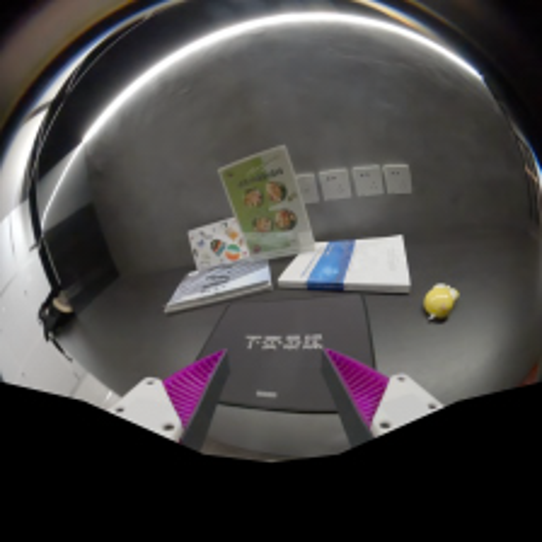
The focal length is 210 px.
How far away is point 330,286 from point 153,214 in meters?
0.751

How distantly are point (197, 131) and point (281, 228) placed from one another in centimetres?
45.8

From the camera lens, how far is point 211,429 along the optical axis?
0.699ft

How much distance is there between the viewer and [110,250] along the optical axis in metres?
0.951

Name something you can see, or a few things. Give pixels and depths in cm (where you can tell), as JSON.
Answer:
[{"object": "dark chair", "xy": [66, 262]}, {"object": "dark grey mouse mat", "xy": [272, 337], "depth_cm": 35.5}, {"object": "green leaflet", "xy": [262, 204], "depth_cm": 58.5}, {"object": "flat booklet", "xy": [218, 289], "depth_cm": 55.2}]

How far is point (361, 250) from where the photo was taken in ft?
1.695

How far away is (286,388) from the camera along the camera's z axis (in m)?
0.256

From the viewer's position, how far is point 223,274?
0.636 metres

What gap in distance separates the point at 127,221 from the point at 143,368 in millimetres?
786

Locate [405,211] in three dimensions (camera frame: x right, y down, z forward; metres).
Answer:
(0.420, -0.184, 0.549)

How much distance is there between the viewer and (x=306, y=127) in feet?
1.682

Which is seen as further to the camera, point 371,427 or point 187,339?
point 187,339

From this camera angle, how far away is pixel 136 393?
7.7 cm

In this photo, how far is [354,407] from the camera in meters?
0.079

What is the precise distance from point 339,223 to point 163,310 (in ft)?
1.923

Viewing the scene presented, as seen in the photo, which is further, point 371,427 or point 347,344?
point 347,344

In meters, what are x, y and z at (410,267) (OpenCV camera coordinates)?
(0.335, -0.007, 0.433)

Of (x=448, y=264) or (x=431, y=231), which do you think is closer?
(x=448, y=264)
